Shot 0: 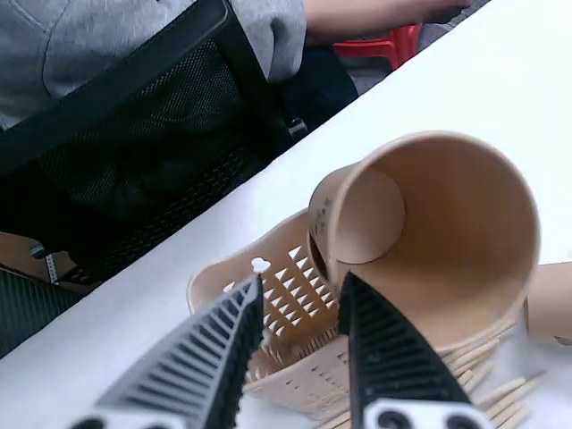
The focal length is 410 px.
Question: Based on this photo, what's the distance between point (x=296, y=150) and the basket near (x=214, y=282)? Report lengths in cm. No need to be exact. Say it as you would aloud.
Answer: twenty centimetres

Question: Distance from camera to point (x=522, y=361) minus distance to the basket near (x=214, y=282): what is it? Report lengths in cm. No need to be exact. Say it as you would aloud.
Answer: five centimetres

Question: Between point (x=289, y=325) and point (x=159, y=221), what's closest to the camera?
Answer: point (x=289, y=325)

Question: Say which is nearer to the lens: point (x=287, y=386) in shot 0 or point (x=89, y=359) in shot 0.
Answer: point (x=287, y=386) in shot 0

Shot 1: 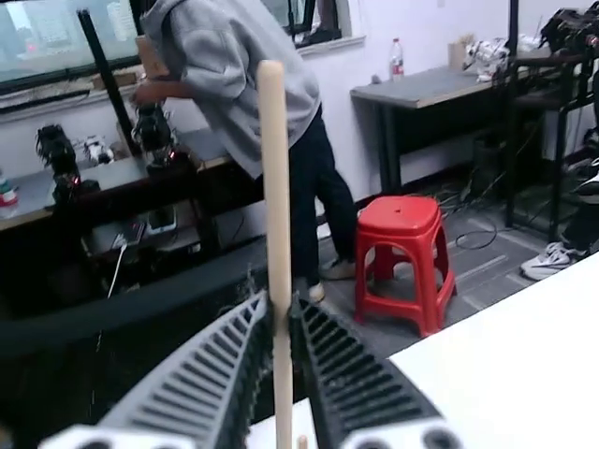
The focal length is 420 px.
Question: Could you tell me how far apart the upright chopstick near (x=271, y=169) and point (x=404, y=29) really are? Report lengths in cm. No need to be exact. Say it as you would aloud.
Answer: two hundred fifty-seven centimetres

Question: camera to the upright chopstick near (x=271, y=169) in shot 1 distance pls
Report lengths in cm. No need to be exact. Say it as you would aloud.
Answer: eleven centimetres

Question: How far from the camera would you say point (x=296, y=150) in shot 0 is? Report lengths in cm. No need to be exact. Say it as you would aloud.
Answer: forty centimetres

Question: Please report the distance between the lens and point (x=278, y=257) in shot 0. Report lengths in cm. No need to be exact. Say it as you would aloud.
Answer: twenty-five centimetres

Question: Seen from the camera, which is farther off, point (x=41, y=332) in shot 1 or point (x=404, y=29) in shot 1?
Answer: point (x=404, y=29) in shot 1

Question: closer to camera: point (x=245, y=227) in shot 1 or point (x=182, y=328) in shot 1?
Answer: point (x=182, y=328) in shot 1

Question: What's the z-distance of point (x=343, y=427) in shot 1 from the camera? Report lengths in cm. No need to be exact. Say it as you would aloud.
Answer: eight centimetres

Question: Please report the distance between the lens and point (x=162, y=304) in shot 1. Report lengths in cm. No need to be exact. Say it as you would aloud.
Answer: forty-eight centimetres

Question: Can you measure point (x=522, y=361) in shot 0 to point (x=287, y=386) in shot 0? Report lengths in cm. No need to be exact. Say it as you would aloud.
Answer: eighteen centimetres

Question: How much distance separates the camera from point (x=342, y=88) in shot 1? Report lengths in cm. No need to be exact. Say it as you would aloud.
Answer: two hundred thirty-eight centimetres

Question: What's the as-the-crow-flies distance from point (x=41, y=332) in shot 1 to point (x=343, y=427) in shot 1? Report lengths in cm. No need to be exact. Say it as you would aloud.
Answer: forty-nine centimetres

